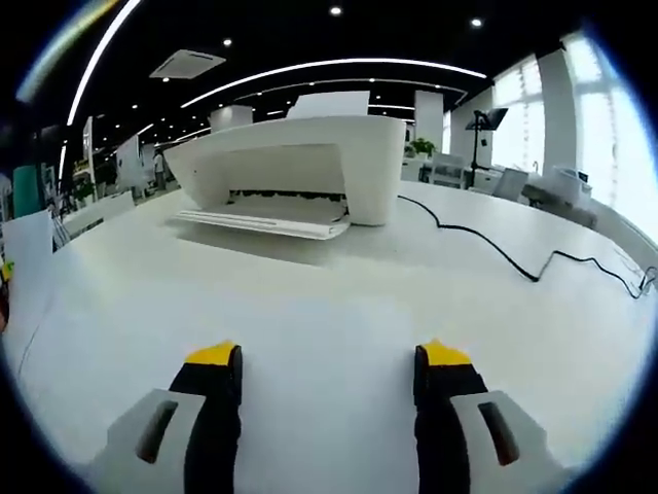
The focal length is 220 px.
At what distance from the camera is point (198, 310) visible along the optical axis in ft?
0.497

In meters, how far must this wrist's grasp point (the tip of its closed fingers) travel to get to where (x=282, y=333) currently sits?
0.043

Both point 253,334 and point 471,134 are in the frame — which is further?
point 471,134

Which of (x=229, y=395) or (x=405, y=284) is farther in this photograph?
(x=405, y=284)

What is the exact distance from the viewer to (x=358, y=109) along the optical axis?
0.462 metres

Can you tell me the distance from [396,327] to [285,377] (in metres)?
0.081

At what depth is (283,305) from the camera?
163 millimetres

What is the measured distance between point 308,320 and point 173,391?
0.106 meters

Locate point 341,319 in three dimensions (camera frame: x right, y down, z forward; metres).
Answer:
(0.010, 0.049, 0.149)

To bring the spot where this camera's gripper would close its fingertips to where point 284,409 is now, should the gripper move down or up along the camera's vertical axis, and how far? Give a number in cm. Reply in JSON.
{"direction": "down", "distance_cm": 2.5}

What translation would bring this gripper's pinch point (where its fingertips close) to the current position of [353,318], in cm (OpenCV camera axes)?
(0.7, -0.6, 2.2)

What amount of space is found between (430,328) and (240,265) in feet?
0.626

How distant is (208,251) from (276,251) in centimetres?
9.3

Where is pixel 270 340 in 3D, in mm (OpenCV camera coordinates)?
(-38, 59, 131)

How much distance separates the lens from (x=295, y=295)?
0.174m

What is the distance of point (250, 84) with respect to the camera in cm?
378.2

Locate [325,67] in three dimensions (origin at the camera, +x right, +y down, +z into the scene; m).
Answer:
(-0.059, -3.968, 3.452)

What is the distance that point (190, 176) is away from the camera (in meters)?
0.324

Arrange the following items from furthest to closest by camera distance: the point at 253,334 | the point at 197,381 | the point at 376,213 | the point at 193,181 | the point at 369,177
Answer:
the point at 193,181 > the point at 376,213 > the point at 369,177 > the point at 253,334 > the point at 197,381

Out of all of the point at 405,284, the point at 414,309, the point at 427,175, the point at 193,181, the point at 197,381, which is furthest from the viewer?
the point at 427,175

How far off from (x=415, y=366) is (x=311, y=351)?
0.208 feet

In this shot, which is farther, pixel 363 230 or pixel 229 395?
pixel 363 230

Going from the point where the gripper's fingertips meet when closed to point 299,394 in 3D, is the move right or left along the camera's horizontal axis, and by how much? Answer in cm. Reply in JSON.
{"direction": "left", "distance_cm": 2.6}

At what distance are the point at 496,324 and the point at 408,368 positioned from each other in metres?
0.089

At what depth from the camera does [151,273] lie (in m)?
0.197

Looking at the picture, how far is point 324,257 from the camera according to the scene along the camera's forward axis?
23.3 cm

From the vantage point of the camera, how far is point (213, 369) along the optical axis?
0.246 ft
